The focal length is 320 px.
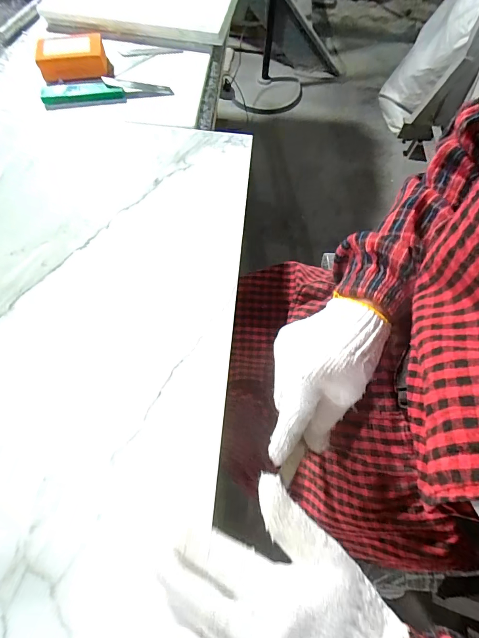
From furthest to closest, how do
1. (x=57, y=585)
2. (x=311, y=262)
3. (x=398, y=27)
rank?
1. (x=398, y=27)
2. (x=311, y=262)
3. (x=57, y=585)

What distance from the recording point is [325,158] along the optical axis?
150.4cm

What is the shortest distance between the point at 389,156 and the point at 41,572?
1.88 m

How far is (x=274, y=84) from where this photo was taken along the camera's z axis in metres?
1.77

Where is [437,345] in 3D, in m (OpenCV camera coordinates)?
(0.115, 0.015, 0.183)

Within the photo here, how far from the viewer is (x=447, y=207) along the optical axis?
266 millimetres

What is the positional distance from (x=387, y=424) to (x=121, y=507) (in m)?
0.23

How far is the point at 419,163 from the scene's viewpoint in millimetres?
1510

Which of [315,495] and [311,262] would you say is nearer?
[315,495]

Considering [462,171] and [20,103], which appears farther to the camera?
[20,103]

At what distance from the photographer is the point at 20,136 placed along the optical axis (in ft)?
1.44

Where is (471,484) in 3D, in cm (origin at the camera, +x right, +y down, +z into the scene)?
(10.1, 7.2, 13.7)

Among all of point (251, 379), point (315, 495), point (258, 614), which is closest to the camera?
point (258, 614)

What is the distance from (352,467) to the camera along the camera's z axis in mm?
288

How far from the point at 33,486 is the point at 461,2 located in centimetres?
194.2

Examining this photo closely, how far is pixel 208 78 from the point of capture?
20.15 inches

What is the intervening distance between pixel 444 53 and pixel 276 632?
6.190ft

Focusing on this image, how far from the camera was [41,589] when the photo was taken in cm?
23.3

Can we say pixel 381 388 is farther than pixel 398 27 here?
No

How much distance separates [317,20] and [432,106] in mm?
1277

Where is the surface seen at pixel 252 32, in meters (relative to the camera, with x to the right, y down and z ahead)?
(0.086, -1.915, 2.112)

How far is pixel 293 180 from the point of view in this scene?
143.9 cm

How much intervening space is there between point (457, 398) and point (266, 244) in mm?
1289
